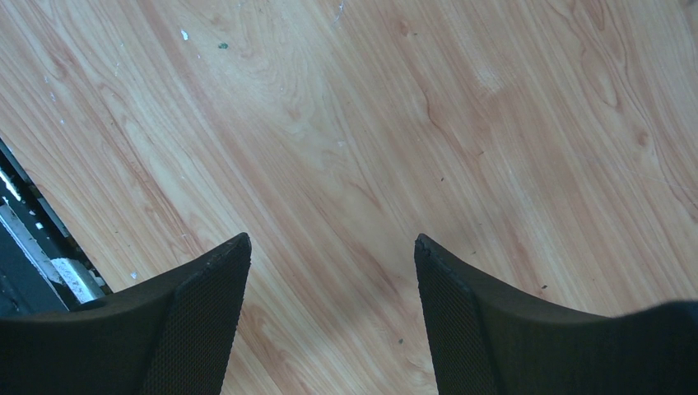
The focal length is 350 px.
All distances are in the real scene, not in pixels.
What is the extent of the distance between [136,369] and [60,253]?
231mm

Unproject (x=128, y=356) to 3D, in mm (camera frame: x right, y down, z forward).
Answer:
(-40, 30, 65)

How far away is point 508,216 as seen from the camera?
0.247 meters

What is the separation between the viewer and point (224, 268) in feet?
0.379

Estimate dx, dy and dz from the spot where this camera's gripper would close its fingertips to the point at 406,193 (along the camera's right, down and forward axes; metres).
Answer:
(0.047, -0.021, 0.093)

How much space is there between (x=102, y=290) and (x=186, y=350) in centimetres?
20.4

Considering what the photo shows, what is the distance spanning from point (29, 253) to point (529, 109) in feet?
1.159

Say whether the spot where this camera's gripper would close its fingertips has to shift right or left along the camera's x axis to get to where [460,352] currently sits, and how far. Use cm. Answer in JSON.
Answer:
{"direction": "right", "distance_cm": 3.5}

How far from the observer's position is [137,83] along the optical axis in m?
0.227

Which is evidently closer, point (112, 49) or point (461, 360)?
point (461, 360)

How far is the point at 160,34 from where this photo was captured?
0.737 ft

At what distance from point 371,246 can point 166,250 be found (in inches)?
5.52

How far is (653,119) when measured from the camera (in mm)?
243

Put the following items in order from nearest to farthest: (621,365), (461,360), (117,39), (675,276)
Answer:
(621,365) → (461,360) → (117,39) → (675,276)

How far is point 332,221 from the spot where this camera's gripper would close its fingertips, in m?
0.094

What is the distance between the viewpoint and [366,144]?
0.780 feet

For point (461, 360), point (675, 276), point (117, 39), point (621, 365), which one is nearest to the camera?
point (621, 365)

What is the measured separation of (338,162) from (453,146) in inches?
3.08

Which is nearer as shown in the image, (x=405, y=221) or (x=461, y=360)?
(x=461, y=360)

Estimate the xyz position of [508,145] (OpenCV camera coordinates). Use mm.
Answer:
(111, -34, 241)

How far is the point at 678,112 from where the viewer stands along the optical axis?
24.3 cm

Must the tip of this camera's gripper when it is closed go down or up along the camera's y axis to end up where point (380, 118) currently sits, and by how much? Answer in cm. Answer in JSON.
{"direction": "up", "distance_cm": 7.1}

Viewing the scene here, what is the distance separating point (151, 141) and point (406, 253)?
0.612 feet

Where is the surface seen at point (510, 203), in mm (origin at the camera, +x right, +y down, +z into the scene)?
(115, 6, 246)

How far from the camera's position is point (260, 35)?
0.227 metres

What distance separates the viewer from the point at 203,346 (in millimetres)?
99
